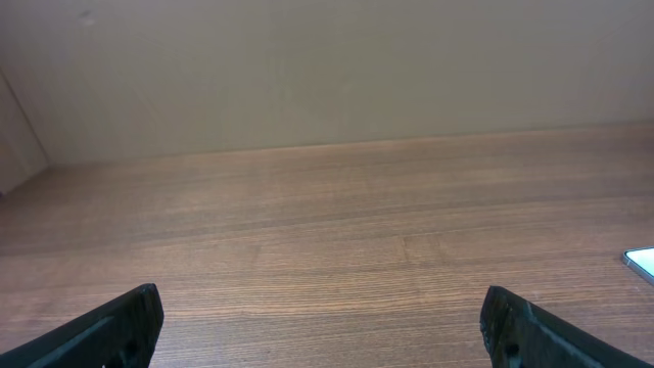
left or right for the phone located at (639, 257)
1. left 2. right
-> 2
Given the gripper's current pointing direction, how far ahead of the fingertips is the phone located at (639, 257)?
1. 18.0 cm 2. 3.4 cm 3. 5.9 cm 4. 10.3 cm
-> 1
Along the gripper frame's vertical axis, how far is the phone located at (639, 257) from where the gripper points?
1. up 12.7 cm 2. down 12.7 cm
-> 2
